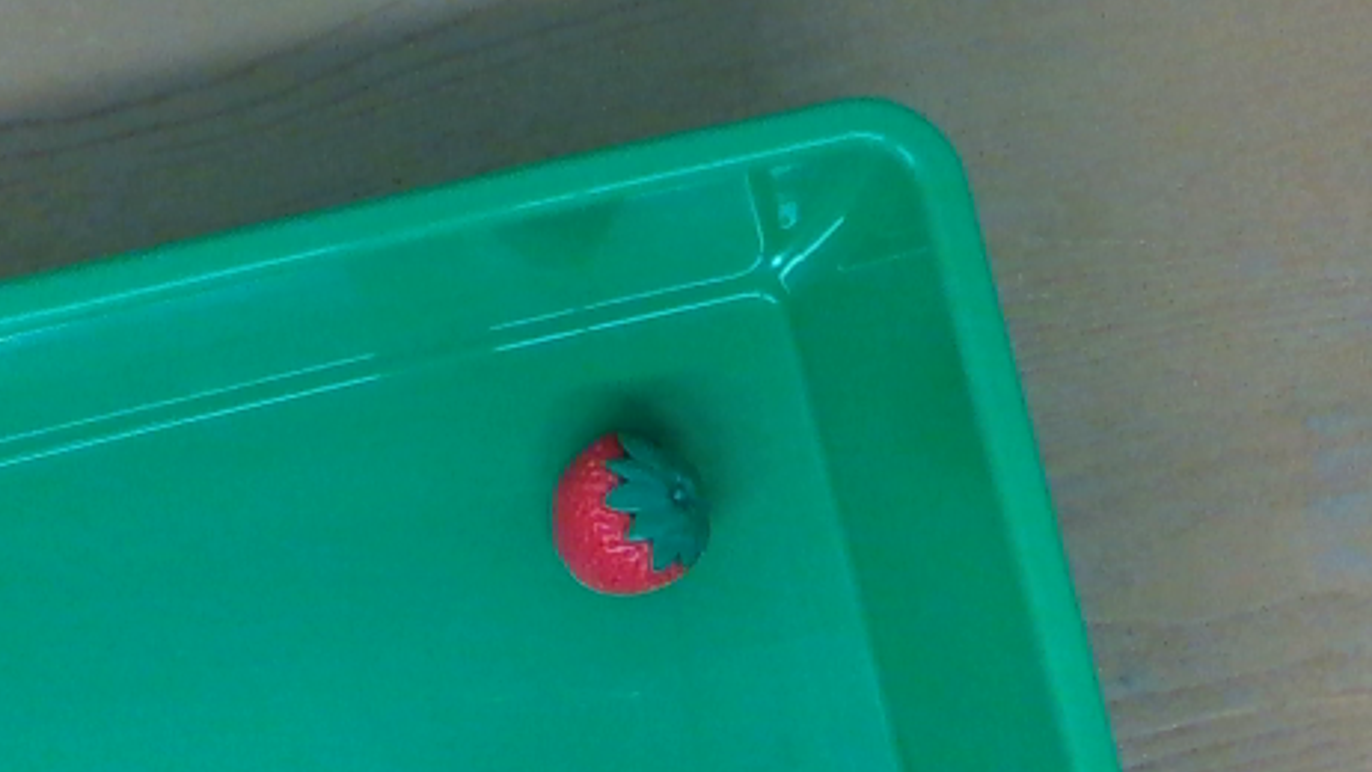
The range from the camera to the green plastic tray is 529mm.
